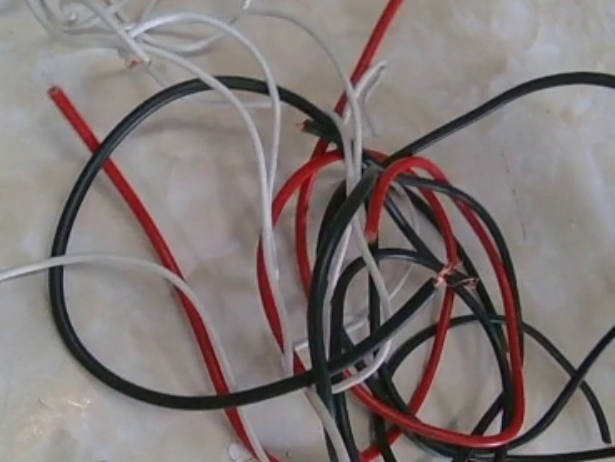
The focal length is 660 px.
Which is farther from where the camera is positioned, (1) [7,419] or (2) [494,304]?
(2) [494,304]

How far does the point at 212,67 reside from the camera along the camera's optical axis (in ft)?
0.649

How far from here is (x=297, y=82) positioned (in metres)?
0.219

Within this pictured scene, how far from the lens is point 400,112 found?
0.818 ft

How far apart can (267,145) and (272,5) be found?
0.173 ft

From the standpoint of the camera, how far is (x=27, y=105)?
156 mm

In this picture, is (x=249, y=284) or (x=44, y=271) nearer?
(x=44, y=271)

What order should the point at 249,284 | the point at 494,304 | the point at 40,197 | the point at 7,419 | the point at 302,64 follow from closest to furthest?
1. the point at 7,419
2. the point at 40,197
3. the point at 249,284
4. the point at 302,64
5. the point at 494,304

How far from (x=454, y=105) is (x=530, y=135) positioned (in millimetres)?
52

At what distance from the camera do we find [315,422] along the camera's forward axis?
181mm

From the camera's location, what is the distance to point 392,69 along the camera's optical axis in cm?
25.5

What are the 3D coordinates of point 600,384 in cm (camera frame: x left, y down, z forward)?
(-12.1, 6.4, 27.9)

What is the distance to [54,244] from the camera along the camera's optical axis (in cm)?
14.8

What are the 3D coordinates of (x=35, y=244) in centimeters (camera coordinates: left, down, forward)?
(6.3, 0.3, 14.7)

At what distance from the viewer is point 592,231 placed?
31.3cm

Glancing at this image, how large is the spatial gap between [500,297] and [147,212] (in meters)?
0.146

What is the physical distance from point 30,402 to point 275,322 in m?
0.065

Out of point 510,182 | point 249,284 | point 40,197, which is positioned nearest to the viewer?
point 40,197

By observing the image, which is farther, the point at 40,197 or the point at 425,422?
the point at 425,422

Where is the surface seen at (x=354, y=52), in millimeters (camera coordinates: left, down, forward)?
(-16, -63, 243)

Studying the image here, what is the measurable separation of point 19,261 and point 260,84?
9.4cm

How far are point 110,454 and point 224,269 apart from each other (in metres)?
0.058

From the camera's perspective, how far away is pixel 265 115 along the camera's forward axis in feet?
0.676
